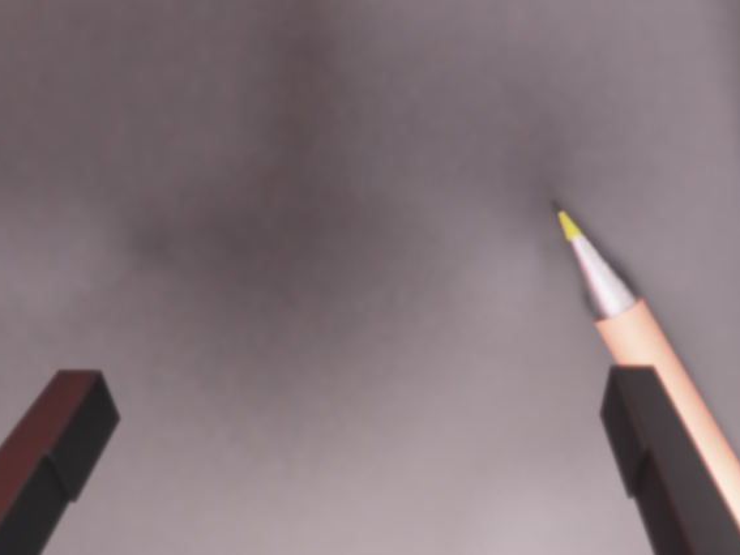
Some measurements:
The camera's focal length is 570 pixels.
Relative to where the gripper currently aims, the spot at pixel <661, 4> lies 7 cm right and 4 cm up.
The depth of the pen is 11 cm.
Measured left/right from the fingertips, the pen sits 6 cm right.
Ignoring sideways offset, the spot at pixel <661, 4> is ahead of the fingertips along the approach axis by 8 cm.
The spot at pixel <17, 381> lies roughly 8 cm from the fingertips.
